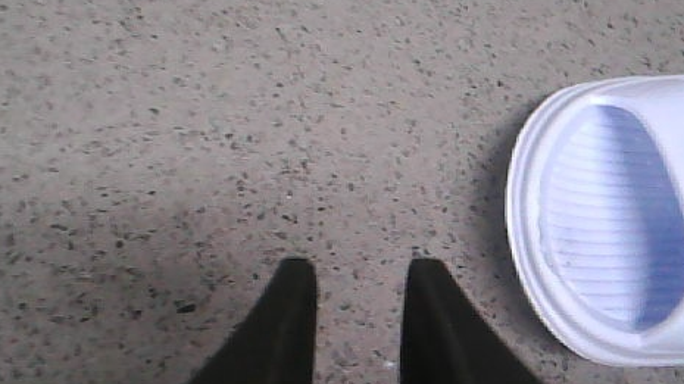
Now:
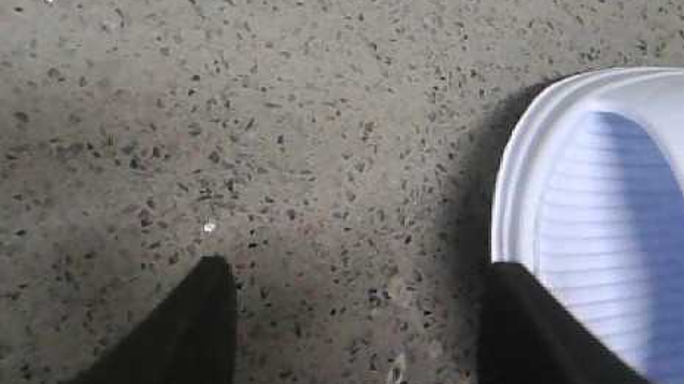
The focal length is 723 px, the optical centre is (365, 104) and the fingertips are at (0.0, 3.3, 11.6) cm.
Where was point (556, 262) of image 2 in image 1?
[564, 221]
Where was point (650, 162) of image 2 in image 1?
[648, 151]
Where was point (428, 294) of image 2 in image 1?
[461, 253]
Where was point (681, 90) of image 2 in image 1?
[670, 87]
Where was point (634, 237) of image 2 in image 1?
[635, 209]
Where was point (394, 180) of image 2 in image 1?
[434, 163]
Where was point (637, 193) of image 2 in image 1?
[637, 175]
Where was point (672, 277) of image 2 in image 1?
[669, 242]
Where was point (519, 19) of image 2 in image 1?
[539, 42]
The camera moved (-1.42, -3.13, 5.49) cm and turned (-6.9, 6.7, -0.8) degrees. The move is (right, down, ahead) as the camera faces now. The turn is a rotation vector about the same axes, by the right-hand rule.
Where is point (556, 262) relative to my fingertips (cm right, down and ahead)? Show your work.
Match in image 1: (564, 221)
Lens distortion: small
With the camera's turn undone = (564, 221) rotated by (6.9, -6.7, 0.8) degrees = (473, 133)
Parallax in y = 133 - 262 = -129 px
Pixels from centre = 133 - 104 = 29 px
Depth = (focal length * move down - pixels from centre * move ahead) / parallax = (723 * (-3.13) - 29 * 5.49) / (-129) = (-2262.99 - 159.21) / (-129) = -2422.2 / (-129) = 18.8 cm
Right of the camera = (x - centre x) * depth / focal length = (556 - 365) * 18.8 / 723 = 5.0 cm
Down from the camera = (y - centre y) * depth / focal length = (262 - 104) * 18.8 / 723 = 4.1 cm
From the fingertips = (right, down, depth) - fingertips = (5.0, 4.1, 18.8) - (0.0, 3.3, 11.6) = (5.0, 0.8, 7.2) cm
If I closed now, would that point be between the fingertips? no
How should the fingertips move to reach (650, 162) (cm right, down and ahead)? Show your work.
Match in image 1: (648, 151)
Lens distortion: small
With the camera's turn undone = (648, 151) rotated by (6.9, -6.7, 0.8) degrees = (554, 67)
Parallax in x = 554 - 650 = -96 px
Pixels from centre = 554 - 365 = 189 px
Depth = (focal length * move right - pixels from centre * move ahead) / parallax = (723 * (-1.42) - 189 * 5.49) / (-96) = (-1026.66 - 1037.61) / (-96) = -2064.27 / (-96) = 21.5 cm
Right of the camera = (x - centre x) * depth / focal length = (650 - 365) * 21.5 / 723 = 8.5 cm
Down from the camera = (y - centre y) * depth / focal length = (162 - 104) * 21.5 / 723 = 1.7 cm
From the fingertips = (right, down, depth) - fingertips = (8.5, 1.7, 21.5) - (0.0, 3.3, 11.6) = (8.5, -1.6, 9.9) cm
If I closed now, would that point be between the fingertips? no
